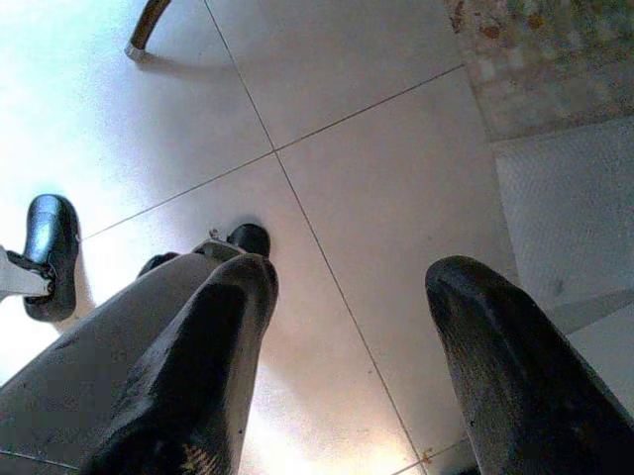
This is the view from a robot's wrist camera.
Find the depth of the spot at (241, 148). I need it in cm. -> 61.4
the depth at the spot at (159, 36) in cm? -> 58.3
Does the spot at (513, 131) appear deeper in the image than the spot at (238, 338)? Yes or no? -> yes
If I'm looking through this camera, how far away is the spot at (238, 52) in cm? -> 59.7
Kindly provide the distance between the spot at (513, 131) and the spot at (332, 246). I need it in cm. -> 35.7
Given 78 centimeters, is the spot at (14, 312) nearer the camera than that? Yes or no? -> yes
Estimate the distance from the camera to the spot at (332, 246). I need it in cm. -> 64.4
What's the 3D distance the spot at (14, 312) to the spot at (159, 36) in cm? -> 47.3
